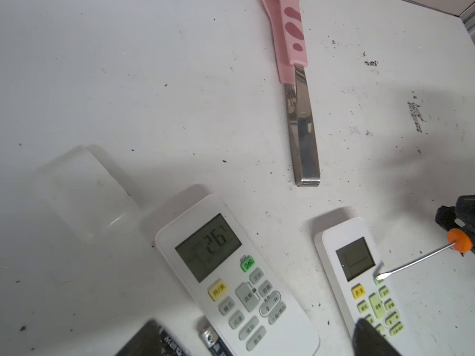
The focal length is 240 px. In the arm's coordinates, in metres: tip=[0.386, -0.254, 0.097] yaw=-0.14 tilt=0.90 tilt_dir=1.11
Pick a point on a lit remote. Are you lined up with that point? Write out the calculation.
Lit remote: pixel (232, 291)
Spot straight below the gripper: (213, 317)
Error right in the image ≈ 0.013 m
Error up in the image ≈ 0.014 m
Image right, in the arm's axes = (cos(yaw), sin(yaw)) = (cos(-0.14), sin(-0.14)) = (0.990, -0.140)
Image up, in the arm's axes = (-sin(yaw), cos(yaw)) = (0.140, 0.990)
Move = error right × image right + error up × image up = 0.013 × (0.990, -0.140) + 0.014 × (0.140, 0.990) = (0.015, 0.012) m
Goal = tip + move = (0.386, -0.254) + (0.015, 0.012) = (0.401, -0.242) m
Length of the move = √(0.015² + 0.012²) = 0.019 m
Lined up (within 0.02 m)? 0.019 < 0.02, so yes
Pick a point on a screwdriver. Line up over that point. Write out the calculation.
Screwdriver: pixel (460, 241)
Spot straight below the gripper: (213, 317)
Error right in the image ≈ 0.198 m
Error up in the image ≈ 0.049 m
Image right, in the arm's axes = (cos(yaw), sin(yaw)) = (cos(-0.14), sin(-0.14)) = (0.990, -0.140)
Image up, in the arm's axes = (-sin(yaw), cos(yaw)) = (0.140, 0.990)
Move = error right × image right + error up × image up = 0.198 × (0.990, -0.140) + 0.049 × (0.140, 0.990) = (0.203, 0.021) m
Goal = tip + move = (0.386, -0.254) + (0.203, 0.021) = (0.589, -0.233) m
Length of the move = √(0.203² + 0.021²) = 0.204 m
Lined up before moving (within 0.02 m)? 0.204 ≥ 0.02, so no
